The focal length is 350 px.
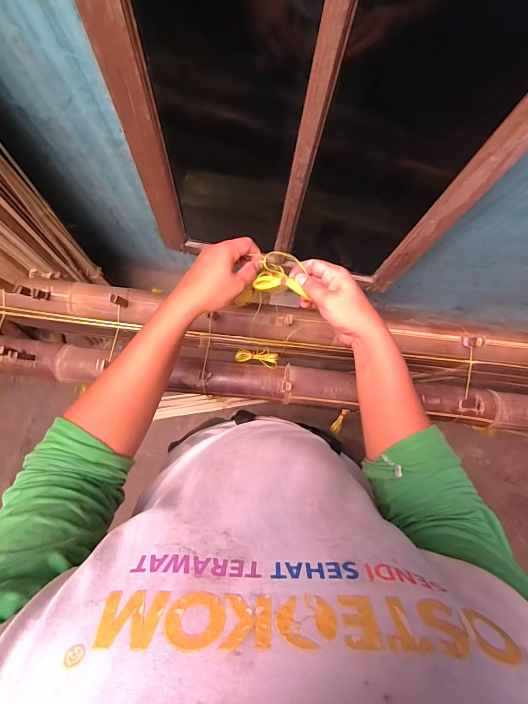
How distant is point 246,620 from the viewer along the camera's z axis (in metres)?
0.201

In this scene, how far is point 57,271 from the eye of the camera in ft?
3.234

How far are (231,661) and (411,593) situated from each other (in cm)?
11.6

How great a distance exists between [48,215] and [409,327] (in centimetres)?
83.0

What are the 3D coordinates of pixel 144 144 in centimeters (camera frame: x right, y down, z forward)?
(-20.3, -35.1, 59.1)

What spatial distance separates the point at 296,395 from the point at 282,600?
0.444 meters

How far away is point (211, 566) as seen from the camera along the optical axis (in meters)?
0.235

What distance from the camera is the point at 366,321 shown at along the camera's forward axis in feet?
1.437

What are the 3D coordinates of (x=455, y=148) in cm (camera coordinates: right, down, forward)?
(44.6, -47.5, 81.5)

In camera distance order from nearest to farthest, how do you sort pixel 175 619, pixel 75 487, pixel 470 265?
pixel 175 619
pixel 75 487
pixel 470 265

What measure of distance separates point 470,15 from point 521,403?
0.769 metres

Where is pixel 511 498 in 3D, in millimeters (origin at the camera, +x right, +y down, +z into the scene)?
(1105, 652, 1559)

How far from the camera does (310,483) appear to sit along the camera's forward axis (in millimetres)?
352

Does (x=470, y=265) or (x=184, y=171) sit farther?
(x=470, y=265)

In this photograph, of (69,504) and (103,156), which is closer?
(69,504)

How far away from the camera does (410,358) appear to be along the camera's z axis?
67.1 cm

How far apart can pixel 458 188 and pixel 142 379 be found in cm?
55.5

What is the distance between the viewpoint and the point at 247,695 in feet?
0.556

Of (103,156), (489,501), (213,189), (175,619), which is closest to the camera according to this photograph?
(175,619)

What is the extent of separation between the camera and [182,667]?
17.9 centimetres

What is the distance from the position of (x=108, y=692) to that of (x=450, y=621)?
18.7 centimetres

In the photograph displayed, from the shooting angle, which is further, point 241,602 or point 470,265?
point 470,265

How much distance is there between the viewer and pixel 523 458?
1.534 m
